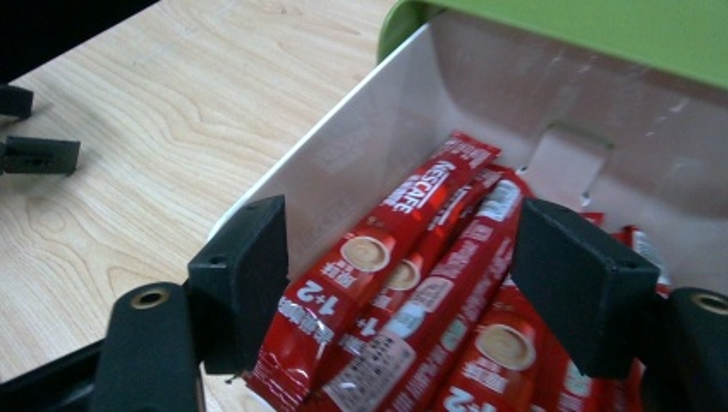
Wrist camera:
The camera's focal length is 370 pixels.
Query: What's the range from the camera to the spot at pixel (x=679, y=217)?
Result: 15.3 centimeters from the camera.
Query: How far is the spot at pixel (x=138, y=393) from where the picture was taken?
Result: 4.6 centimeters or so.
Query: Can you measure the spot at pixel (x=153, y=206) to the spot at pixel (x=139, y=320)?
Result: 21.9 centimeters or so.
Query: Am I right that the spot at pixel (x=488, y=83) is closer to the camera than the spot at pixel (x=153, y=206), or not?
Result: yes
